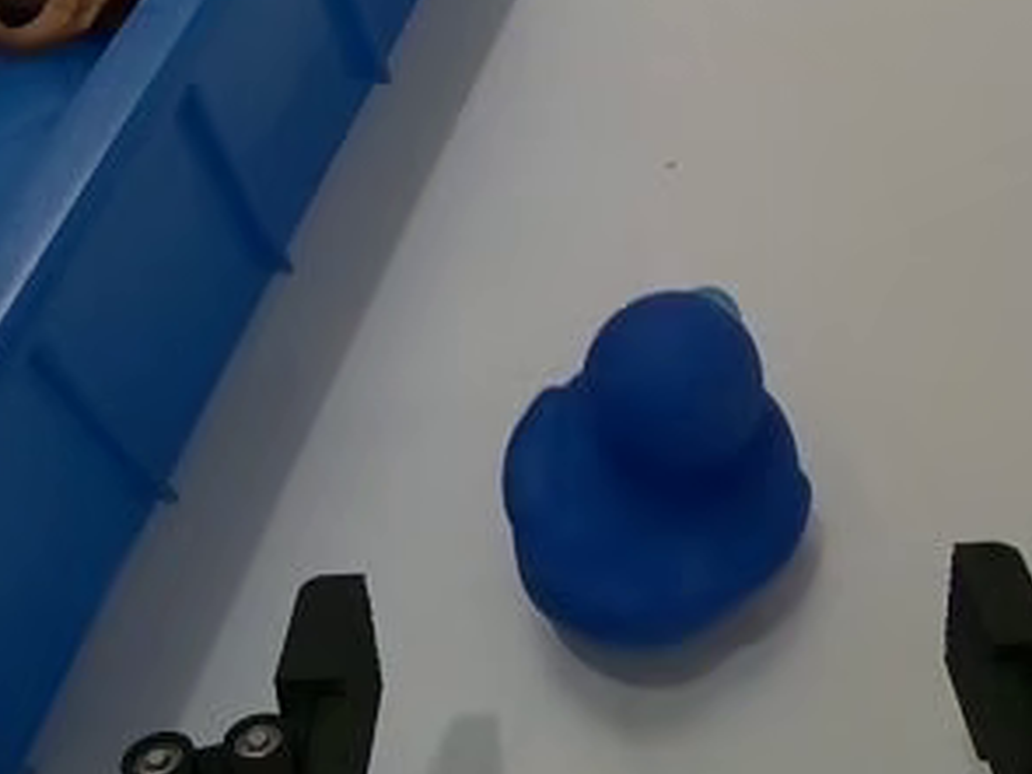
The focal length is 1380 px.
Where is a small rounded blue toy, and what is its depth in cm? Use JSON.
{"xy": [652, 481], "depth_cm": 19.8}
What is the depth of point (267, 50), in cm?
23.4
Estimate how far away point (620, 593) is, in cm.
19.7
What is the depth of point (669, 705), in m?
0.209
